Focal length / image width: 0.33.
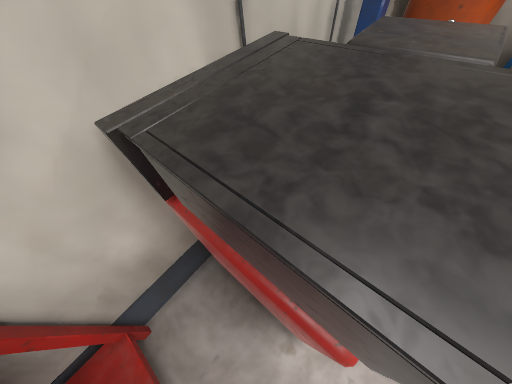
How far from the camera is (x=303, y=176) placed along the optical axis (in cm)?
24.6

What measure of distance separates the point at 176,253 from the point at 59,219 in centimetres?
50.9

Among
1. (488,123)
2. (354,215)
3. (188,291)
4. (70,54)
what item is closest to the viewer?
(354,215)

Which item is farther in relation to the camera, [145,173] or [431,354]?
[145,173]

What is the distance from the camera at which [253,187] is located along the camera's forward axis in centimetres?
24.3

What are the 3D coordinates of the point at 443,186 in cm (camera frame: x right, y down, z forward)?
(22.1, -0.6, 22.0)

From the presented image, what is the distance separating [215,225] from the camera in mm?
340

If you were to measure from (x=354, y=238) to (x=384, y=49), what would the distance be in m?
0.54

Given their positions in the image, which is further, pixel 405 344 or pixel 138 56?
pixel 138 56

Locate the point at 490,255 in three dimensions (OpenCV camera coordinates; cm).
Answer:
(21.8, 5.9, 17.3)

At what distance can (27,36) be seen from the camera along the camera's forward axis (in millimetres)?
303

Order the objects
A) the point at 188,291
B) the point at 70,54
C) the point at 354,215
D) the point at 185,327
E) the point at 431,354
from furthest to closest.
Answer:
the point at 188,291
the point at 185,327
the point at 70,54
the point at 354,215
the point at 431,354

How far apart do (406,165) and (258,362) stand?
3.485 feet

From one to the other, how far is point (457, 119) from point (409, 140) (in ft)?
0.32

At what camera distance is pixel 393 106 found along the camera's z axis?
31.8 cm

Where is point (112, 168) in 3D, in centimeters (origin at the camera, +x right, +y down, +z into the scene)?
(-38.4, -6.3, 49.9)

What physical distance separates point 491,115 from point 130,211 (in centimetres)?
84.7

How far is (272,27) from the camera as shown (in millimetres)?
674

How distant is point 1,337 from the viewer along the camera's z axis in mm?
444

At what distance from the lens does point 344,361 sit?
12.70 inches

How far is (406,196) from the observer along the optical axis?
8.51 inches

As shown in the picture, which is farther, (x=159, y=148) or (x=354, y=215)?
(x=159, y=148)

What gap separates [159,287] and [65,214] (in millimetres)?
625
